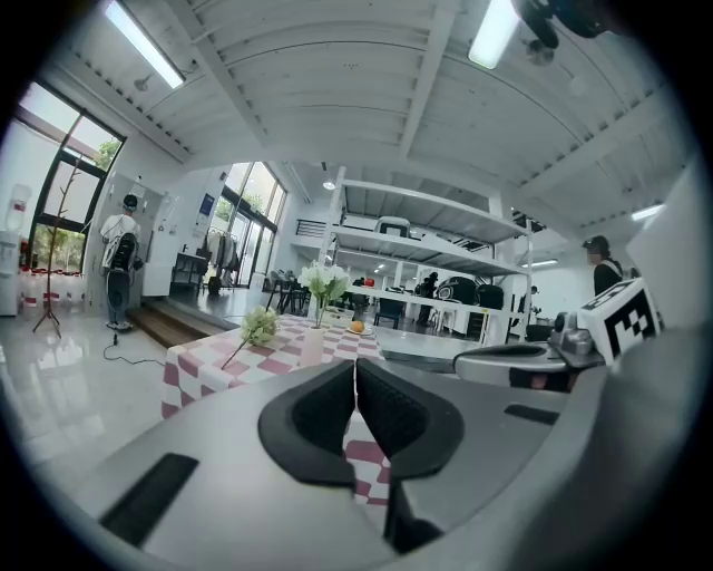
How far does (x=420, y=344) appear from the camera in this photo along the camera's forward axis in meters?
1.37

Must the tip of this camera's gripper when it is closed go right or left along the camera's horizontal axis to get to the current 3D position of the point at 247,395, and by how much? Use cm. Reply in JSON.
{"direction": "left", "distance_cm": 5.1}

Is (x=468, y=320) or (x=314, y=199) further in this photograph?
(x=314, y=199)

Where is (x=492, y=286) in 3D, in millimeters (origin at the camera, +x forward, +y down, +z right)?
(1431, 61, 1419)

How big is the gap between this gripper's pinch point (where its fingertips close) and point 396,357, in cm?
113.2

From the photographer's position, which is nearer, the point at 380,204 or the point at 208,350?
the point at 208,350

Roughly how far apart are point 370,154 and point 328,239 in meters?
1.47

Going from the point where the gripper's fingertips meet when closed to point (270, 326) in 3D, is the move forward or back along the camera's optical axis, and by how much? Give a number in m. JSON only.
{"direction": "forward", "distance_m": 0.435}

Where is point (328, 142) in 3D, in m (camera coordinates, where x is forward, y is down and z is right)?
(1.799, -1.786, -0.337)

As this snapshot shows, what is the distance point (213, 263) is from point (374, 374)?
14.178 ft

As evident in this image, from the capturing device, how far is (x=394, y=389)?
6.5cm

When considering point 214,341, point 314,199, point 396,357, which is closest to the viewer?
point 214,341

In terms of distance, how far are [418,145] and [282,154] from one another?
179.5 centimetres

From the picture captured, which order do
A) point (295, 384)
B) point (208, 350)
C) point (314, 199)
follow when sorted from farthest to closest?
1. point (314, 199)
2. point (208, 350)
3. point (295, 384)

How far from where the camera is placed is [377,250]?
5.614ft

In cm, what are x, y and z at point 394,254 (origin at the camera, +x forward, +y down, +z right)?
(175.5, -27.2, 43.5)

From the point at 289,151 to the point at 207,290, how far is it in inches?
132.78

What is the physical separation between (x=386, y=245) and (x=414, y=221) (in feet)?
2.10

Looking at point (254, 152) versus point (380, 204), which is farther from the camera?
point (254, 152)

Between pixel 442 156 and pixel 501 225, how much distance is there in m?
1.24

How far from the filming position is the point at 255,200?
170.07 inches

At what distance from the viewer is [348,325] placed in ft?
3.85

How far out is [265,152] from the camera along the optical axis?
1862mm

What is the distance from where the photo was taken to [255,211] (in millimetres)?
4428

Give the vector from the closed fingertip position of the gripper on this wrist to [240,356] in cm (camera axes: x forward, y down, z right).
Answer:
(28.6, 16.2, -32.9)

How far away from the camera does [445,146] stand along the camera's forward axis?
1.61 metres

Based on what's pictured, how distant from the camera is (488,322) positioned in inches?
69.05
